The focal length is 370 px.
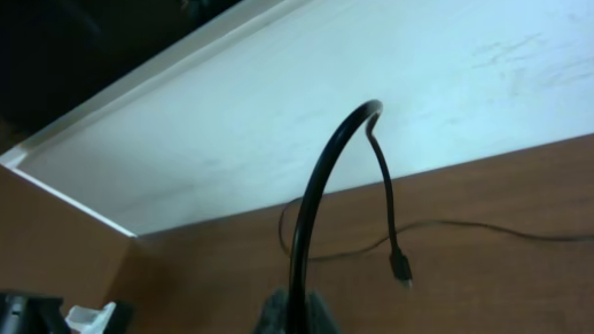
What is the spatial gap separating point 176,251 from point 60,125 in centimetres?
39.8

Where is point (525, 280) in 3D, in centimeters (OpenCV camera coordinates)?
(29.3, 14.5, 46.8)

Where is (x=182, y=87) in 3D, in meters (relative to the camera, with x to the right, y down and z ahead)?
(-0.184, -0.128, 0.605)

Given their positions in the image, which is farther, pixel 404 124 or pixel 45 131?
pixel 45 131

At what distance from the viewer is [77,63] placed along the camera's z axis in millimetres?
936

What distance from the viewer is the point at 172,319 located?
0.81m

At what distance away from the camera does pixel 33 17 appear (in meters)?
0.84

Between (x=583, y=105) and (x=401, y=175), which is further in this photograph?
(x=401, y=175)

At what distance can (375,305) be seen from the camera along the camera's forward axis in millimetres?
562

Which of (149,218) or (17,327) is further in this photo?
(149,218)

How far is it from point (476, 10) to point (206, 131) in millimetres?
466

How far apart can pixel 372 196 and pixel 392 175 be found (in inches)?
2.18

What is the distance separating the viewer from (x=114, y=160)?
0.81 m

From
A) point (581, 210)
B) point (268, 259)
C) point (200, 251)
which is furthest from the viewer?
point (200, 251)

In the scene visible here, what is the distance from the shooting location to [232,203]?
0.87 metres

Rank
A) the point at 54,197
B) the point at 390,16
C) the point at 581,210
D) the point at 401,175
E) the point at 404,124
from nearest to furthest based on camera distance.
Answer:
the point at 390,16 → the point at 581,210 → the point at 404,124 → the point at 401,175 → the point at 54,197

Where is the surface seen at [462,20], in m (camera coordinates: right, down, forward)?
(0.196, -0.173, 0.436)

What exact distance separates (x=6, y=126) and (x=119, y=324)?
0.78 m

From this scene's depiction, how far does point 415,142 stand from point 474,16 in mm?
225

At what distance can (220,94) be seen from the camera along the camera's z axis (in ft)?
1.97

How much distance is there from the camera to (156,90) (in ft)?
2.04

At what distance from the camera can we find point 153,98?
63.8 centimetres

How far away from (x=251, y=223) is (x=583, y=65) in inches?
25.75
